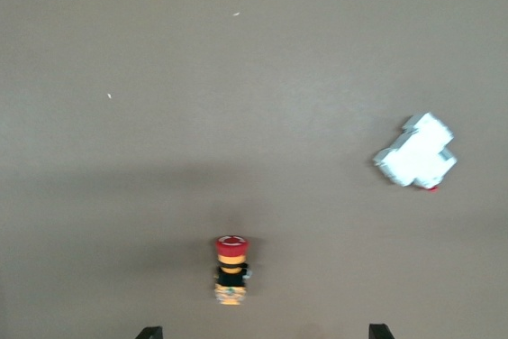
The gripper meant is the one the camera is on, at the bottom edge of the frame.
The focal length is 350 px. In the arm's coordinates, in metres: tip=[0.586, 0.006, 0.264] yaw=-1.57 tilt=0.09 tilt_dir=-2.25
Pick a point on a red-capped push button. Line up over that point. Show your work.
Red-capped push button: pixel (230, 245)
Spot straight below the gripper: (263, 216)
Gap right in the picture ≈ -0.039 m
Gap up in the picture ≈ -0.027 m
Picture right, in the arm's axes = (cos(yaw), sin(yaw)) = (cos(-1.57), sin(-1.57)) = (0.001, -1.000)
Picture up, in the arm's axes = (-sin(yaw), cos(yaw)) = (1.000, 0.001)
Move = gap right · picture right + gap up · picture up = -0.039 · (0.001, -1.000) + (-0.027) · (1.000, 0.001) = (-0.027, 0.039) m
New position = tip + move = (0.586, 0.006) + (-0.027, 0.039) = (0.559, 0.045) m
Distance to move = √((-0.027)² + 0.039²) = 0.047 m
Lined up before moving (within 0.02 m)? 0.047 ≥ 0.02, so no
